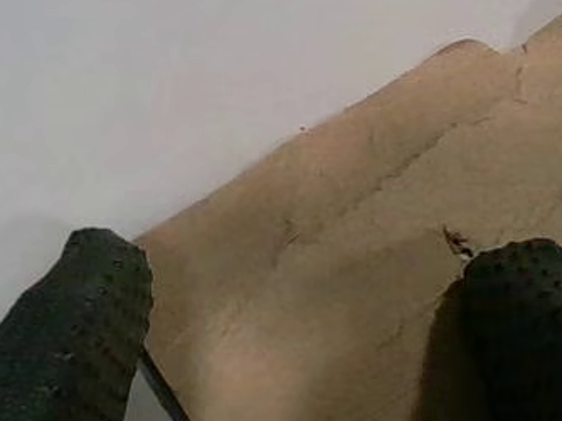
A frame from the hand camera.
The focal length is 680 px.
Query: Can you tell how far the spot at (x=249, y=238) is from the camera? Tell me briefly.
Result: Along the camera's viewing axis, the spot at (x=249, y=238) is 10.7 cm out.
Query: How far away from the viewer does the spot at (x=413, y=165) sit? Tell me briefly.
Result: In camera coordinates, the spot at (x=413, y=165) has a depth of 11.5 cm.
Query: what is distance of the spot at (x=376, y=5) to the camera
Tell me briefly.
Result: Along the camera's viewing axis, the spot at (x=376, y=5) is 13.2 cm out.
